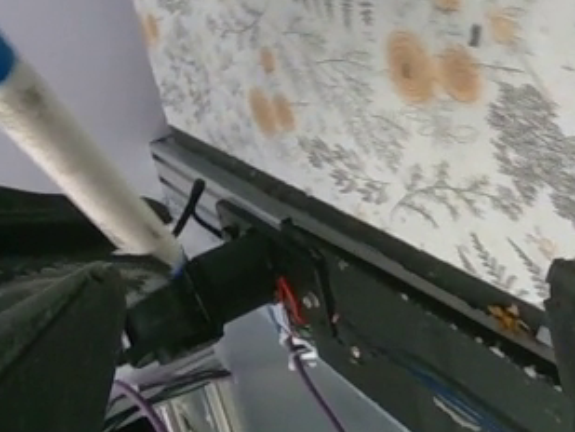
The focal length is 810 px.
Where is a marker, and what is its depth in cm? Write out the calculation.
Position in the image: (30, 123)
Edges: (7, 135), (53, 94)
Apparent size = sqrt((53 - 7)^2 + (135 - 94)^2) = 62 px
True size: about 1.4 cm
Distance from the camera = focal length * true size / apparent size = 810 * 1.4 / 62 = 18.3 cm
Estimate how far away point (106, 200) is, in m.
0.221
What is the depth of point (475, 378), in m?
0.475
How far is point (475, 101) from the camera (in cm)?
38.2
